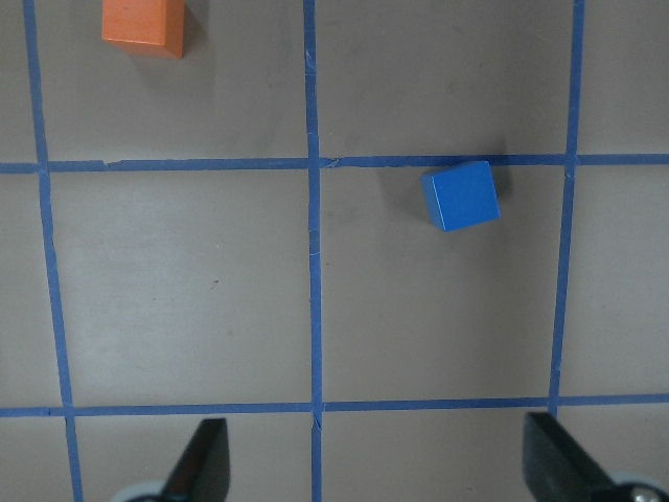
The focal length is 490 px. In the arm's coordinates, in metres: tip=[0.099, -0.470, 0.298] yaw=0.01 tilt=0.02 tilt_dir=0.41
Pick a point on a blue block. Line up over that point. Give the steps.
Blue block: pixel (461, 198)
Where the gripper would land: (343, 279)
Gap right in the picture ≈ 0.098 m
Gap up in the picture ≈ 0.074 m
Picture right, in the arm's axes = (cos(yaw), sin(yaw)) = (cos(0.01), sin(0.01)) = (1.000, 0.010)
Picture up, in the arm's axes = (-sin(yaw), cos(yaw)) = (-0.010, 1.000)
Move = gap right × picture right + gap up × picture up = 0.098 × (1.000, 0.010) + 0.074 × (-0.010, 1.000) = (0.097, 0.075) m
New position = tip + move = (0.099, -0.470) + (0.097, 0.075) = (0.196, -0.395) m
Length of the move = √(0.097² + 0.075²) = 0.123 m
Lined up before the move (within 0.02 m)? 0.123 ≥ 0.02, so no
